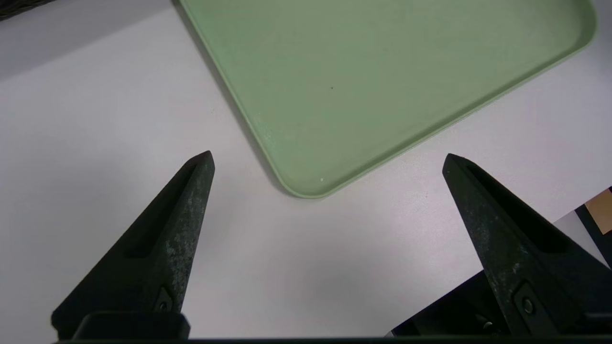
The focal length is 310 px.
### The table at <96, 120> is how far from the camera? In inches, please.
10.8 in

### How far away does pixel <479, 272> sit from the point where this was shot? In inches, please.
12.0 in

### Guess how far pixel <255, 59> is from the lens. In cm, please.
29.4 cm

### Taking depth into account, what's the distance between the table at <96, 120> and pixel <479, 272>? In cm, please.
39.2 cm

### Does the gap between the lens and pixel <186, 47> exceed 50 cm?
nope

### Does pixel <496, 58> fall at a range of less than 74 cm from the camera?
yep

